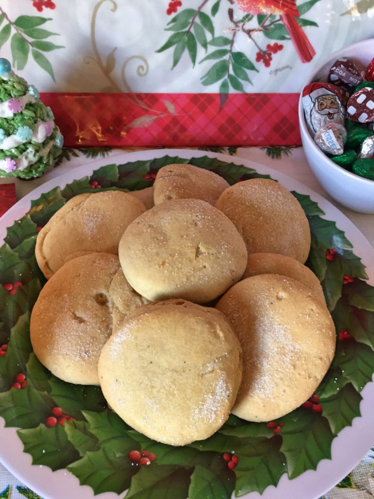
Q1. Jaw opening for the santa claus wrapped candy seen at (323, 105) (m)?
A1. 0.030 metres

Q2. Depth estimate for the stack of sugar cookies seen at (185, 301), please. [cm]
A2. 33.2 centimetres

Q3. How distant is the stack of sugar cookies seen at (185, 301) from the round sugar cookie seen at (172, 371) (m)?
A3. 0.038 metres

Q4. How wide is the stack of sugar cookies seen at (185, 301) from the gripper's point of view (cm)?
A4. 16.2 centimetres

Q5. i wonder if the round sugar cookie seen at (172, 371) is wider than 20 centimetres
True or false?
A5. False

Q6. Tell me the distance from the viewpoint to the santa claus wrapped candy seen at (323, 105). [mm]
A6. 422 millimetres

